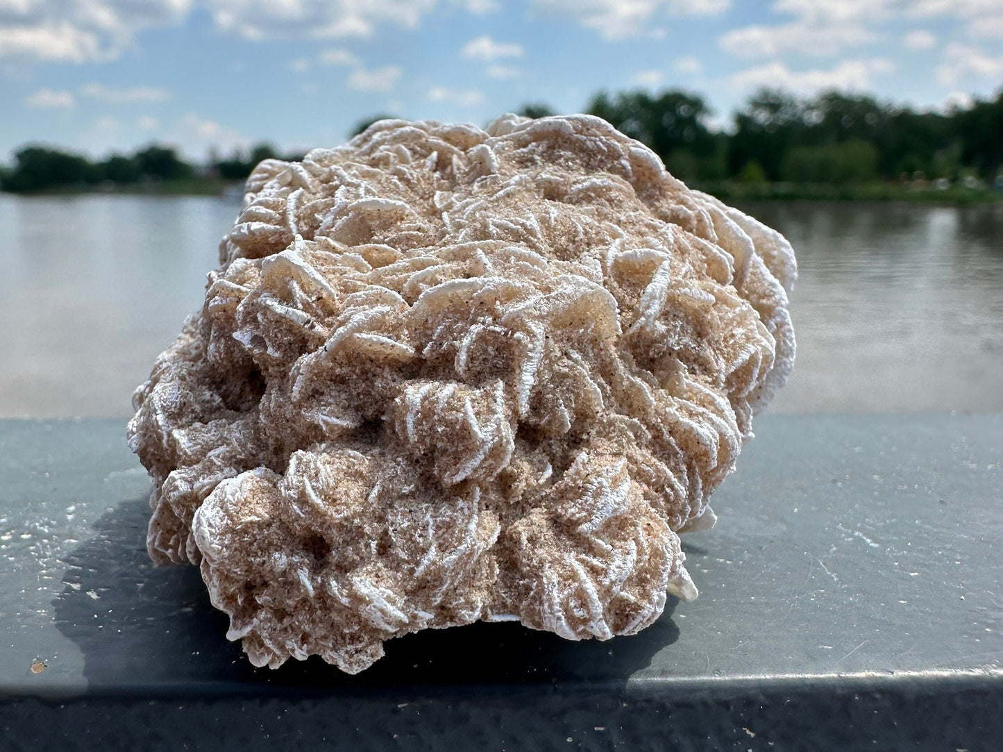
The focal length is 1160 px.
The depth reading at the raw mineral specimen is 151 millimetres.
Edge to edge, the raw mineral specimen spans 95 millimetres.
